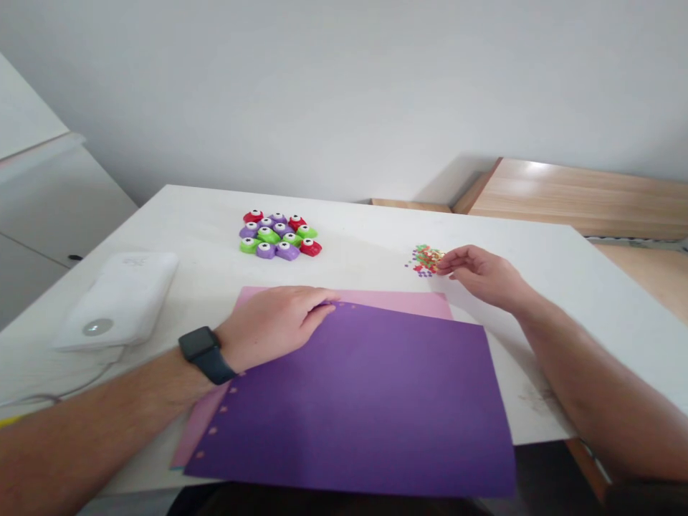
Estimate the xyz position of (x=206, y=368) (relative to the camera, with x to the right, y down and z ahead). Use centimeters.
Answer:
(-10.9, 11.7, 18.9)

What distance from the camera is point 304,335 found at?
0.806 feet

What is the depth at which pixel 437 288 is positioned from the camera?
0.358 meters

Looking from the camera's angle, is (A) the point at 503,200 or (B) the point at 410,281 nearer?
(B) the point at 410,281

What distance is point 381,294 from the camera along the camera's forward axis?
33.6cm

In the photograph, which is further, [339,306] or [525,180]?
[525,180]

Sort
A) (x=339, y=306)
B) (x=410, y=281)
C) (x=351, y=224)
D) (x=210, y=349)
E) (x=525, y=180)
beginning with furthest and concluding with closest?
(x=525, y=180) > (x=351, y=224) > (x=410, y=281) > (x=339, y=306) > (x=210, y=349)

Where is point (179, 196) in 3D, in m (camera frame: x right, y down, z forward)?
(-0.306, -0.154, 0.439)

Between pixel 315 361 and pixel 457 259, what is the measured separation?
27.4 cm

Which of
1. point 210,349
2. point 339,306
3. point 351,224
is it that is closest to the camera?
point 210,349

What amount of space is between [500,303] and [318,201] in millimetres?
414

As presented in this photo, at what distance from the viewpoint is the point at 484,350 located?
0.289m

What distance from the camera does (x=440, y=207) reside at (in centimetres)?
103.5

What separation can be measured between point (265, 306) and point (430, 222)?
424 mm

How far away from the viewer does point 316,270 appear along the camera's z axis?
357mm

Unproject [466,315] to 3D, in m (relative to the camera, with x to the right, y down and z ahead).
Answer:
(0.185, 0.115, 0.324)

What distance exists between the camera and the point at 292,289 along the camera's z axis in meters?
0.244

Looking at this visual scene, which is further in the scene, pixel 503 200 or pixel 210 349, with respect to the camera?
pixel 503 200

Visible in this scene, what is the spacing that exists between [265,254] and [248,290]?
0.074 metres

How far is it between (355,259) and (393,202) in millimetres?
766

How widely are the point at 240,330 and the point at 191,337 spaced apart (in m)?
0.043

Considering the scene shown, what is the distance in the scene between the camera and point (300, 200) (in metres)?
0.489

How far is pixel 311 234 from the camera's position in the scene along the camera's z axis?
1.311ft
